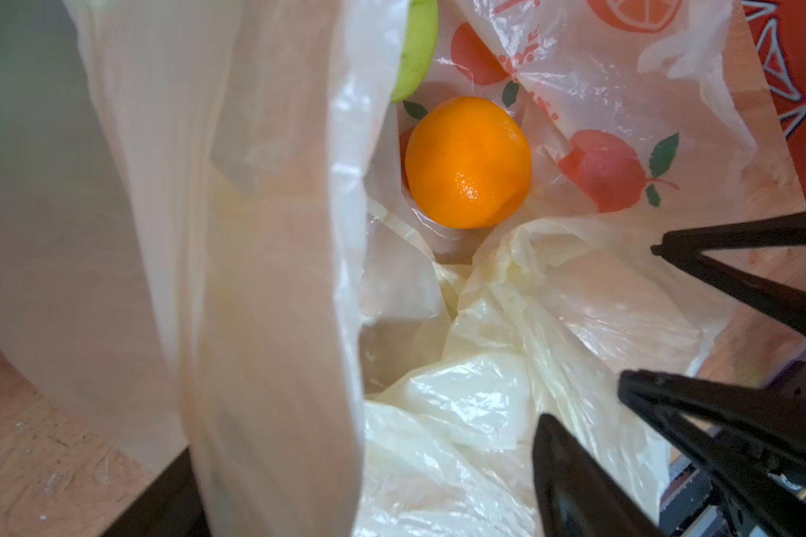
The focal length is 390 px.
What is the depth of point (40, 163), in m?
0.177
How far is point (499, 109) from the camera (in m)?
0.226
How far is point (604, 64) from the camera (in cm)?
20.4
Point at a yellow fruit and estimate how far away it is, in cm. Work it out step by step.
Position in the image: (468, 155)
Opposite edges: (405, 169), (530, 155)
Span in pixels = √((530 − 405)² + (169 − 155)²) = 126 px
Real span ≈ 7.2 cm
Distance = focal length × real span ÷ span in pixels = 390 × 7.2 ÷ 126 = 22.3 cm
